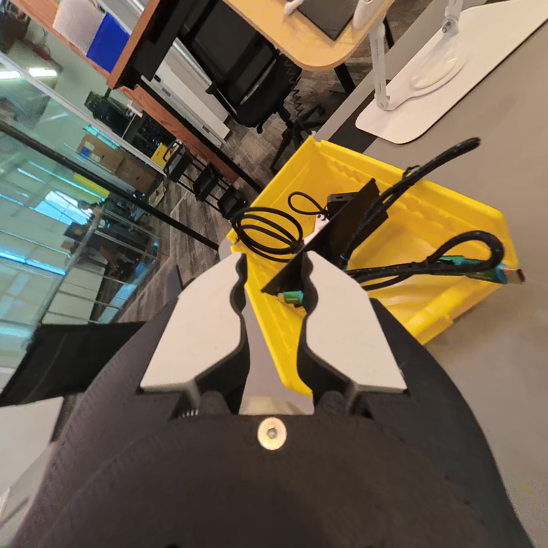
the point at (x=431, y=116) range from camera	13.3 inches
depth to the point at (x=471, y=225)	7.2 inches
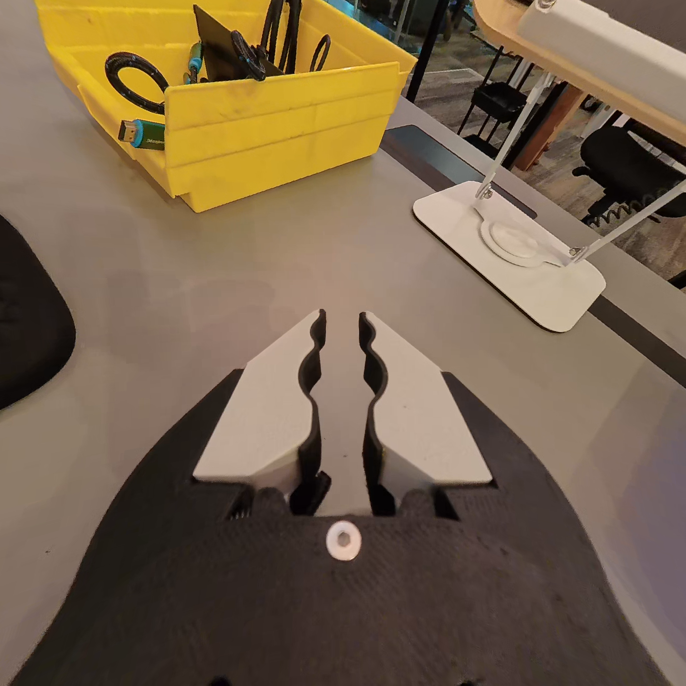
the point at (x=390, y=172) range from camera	15.4 inches
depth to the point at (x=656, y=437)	10.2 inches
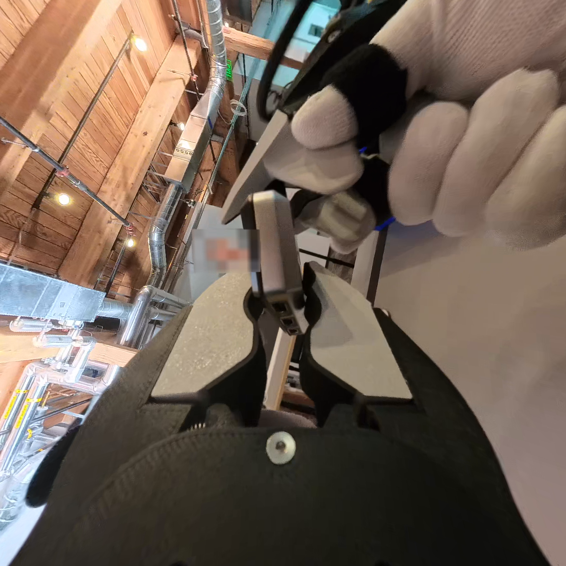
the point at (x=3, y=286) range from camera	59.4 inches
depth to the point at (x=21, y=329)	75.6 inches
